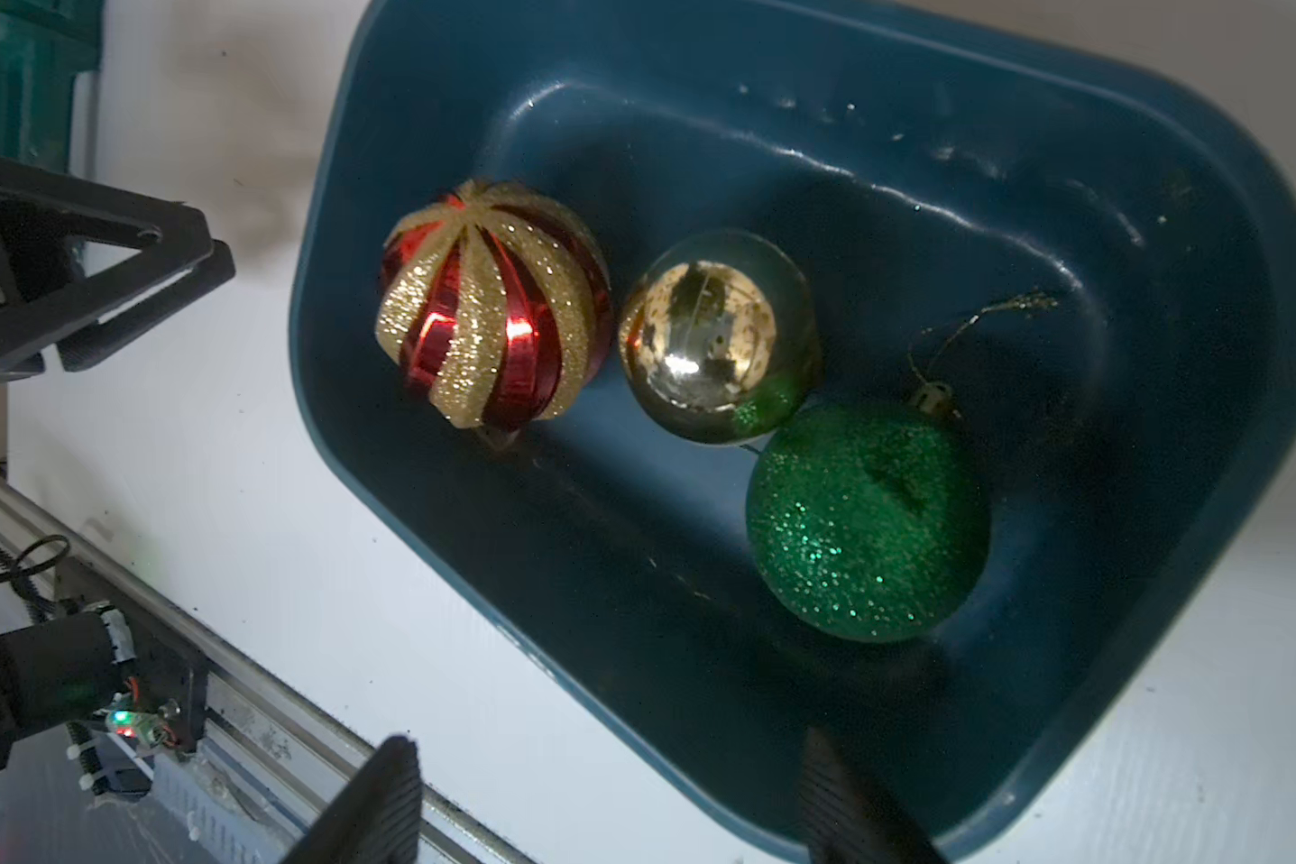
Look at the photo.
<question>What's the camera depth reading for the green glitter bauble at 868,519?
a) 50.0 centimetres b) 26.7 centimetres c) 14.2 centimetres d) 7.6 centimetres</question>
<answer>c)</answer>
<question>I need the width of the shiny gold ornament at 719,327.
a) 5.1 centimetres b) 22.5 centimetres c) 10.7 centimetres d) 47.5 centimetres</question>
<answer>a)</answer>
